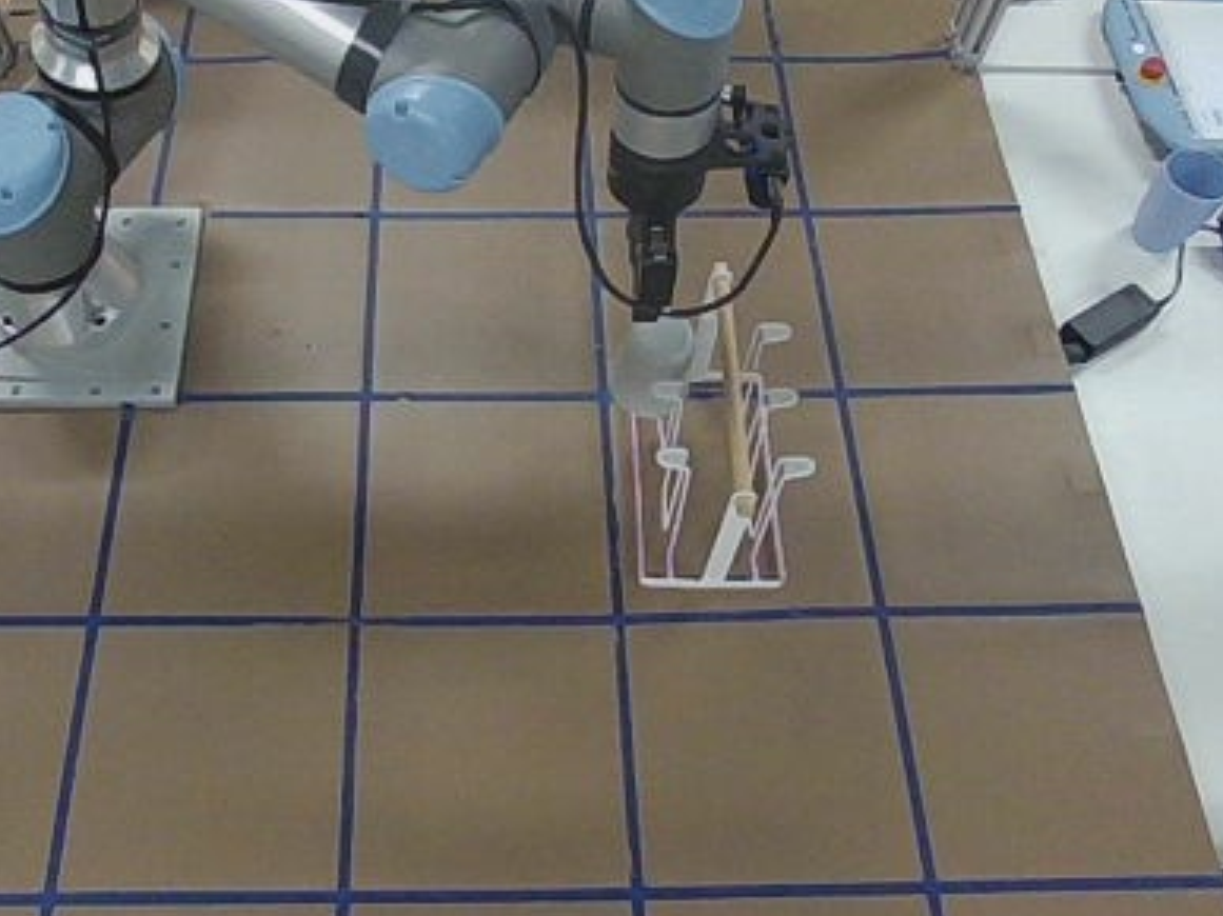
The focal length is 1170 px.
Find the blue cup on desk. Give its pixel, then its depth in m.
(1189, 184), 1.301 m
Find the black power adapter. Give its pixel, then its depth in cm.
(1098, 326), 127.9 cm
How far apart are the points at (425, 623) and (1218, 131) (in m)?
1.140
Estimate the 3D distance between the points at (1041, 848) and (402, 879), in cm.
52.4
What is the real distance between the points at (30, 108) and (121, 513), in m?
0.377
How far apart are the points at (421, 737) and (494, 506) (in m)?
0.232
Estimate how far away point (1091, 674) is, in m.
1.030
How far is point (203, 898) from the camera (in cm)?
94.6
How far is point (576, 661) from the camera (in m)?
1.039
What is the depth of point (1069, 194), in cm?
140.1
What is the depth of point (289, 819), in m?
0.977
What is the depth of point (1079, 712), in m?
1.010
